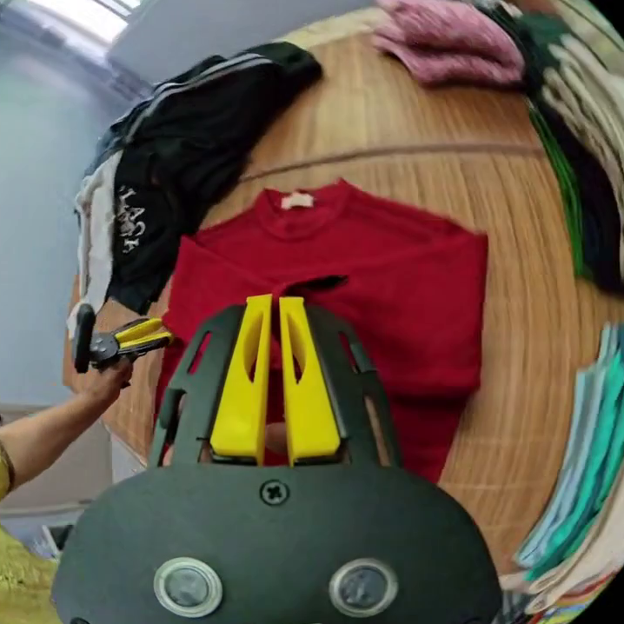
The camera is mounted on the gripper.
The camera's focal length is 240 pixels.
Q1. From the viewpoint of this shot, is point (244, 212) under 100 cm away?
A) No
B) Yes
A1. B)

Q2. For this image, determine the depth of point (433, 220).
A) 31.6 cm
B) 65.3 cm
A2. A)

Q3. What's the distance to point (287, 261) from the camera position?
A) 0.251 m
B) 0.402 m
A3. B)

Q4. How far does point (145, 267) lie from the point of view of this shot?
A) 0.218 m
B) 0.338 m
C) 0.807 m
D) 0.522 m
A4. D)

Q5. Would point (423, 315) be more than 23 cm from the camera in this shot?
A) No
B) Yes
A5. B)

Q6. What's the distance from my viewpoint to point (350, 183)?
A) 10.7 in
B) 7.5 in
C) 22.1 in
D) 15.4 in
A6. D)

